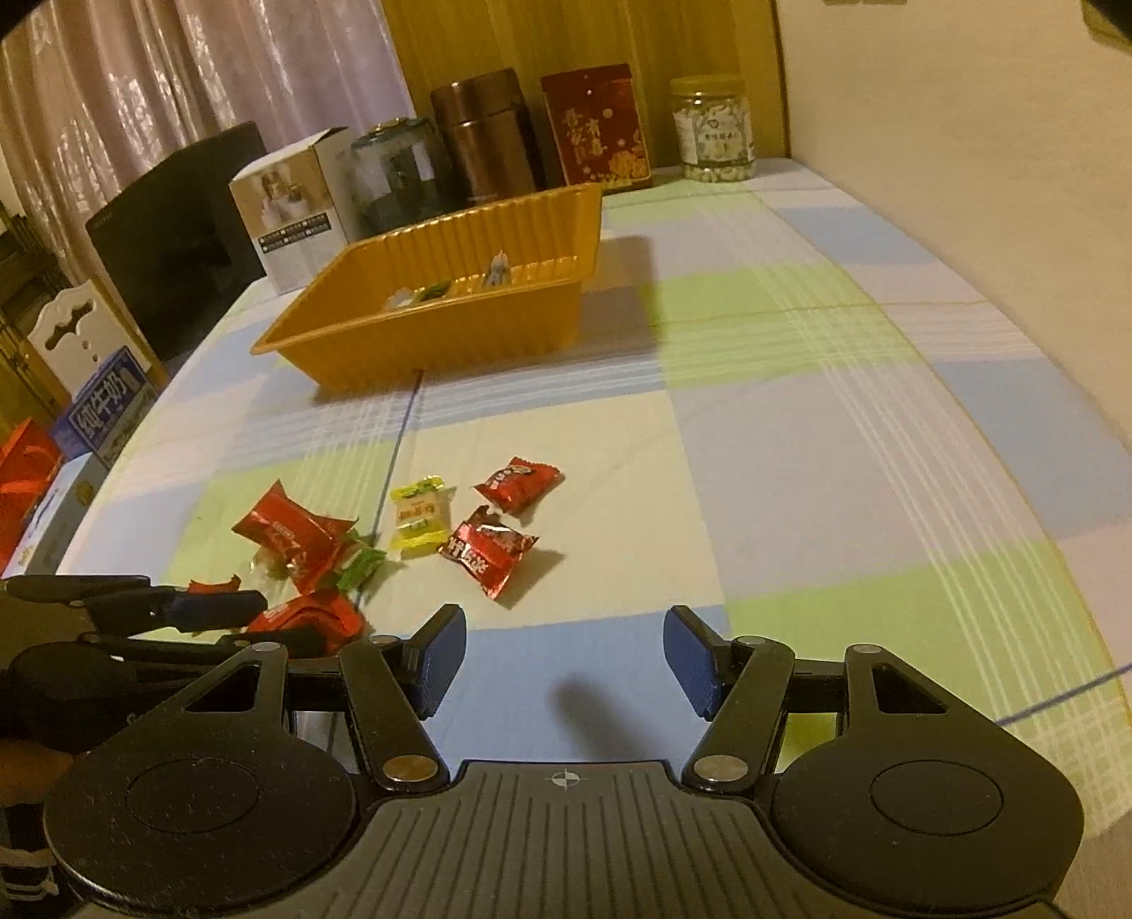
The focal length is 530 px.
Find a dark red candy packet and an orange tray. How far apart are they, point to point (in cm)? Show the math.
Dark red candy packet: pixel (524, 480), depth ≈ 26.4 cm
Orange tray: pixel (336, 333), depth ≈ 33.9 cm
Gap in the image plane ≈ 17.8 cm
Depth gap = 33.9 − 26.4 = 7.5 cm
Distance = √(gap in the image plane² + depth gap²) = √(17.8² + 7.5²) = 19.3 cm
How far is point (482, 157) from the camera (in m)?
0.54
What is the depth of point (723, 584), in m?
0.21
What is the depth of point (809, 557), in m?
0.21
